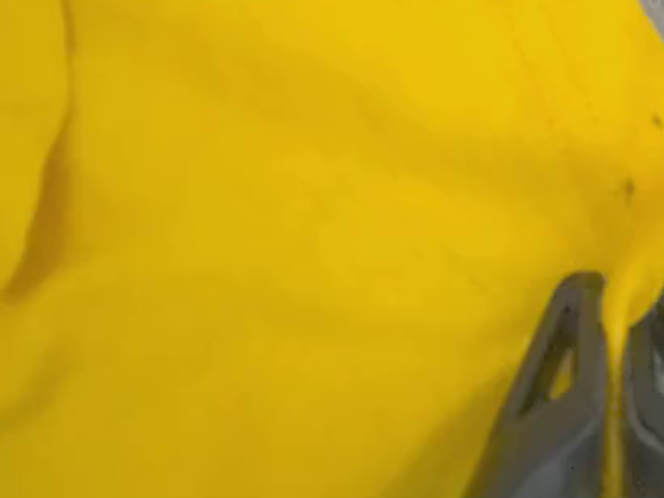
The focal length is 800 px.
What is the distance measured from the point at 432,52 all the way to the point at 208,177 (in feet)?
0.111

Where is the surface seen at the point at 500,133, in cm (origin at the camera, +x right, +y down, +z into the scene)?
(2.2, -1.5, 10.4)

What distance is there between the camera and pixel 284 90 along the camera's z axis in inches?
4.45

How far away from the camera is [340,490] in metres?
0.102

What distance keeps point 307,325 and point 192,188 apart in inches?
0.97

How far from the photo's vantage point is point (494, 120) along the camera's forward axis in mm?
104

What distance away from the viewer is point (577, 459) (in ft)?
0.233

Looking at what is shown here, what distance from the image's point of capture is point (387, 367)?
0.103 m

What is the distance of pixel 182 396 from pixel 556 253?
5.0cm

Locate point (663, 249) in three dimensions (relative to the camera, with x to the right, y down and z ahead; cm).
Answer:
(3.9, 0.0, 8.9)

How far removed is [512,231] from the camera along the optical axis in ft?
0.334

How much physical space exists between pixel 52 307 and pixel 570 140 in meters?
0.069

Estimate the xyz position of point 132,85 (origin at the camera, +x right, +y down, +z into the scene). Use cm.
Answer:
(-2.6, -2.2, 12.0)

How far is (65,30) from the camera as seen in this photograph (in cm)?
12.4

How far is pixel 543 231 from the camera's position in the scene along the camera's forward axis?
10.1 cm

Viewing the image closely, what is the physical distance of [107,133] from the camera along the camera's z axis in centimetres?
12.0

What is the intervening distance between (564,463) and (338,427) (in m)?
0.039
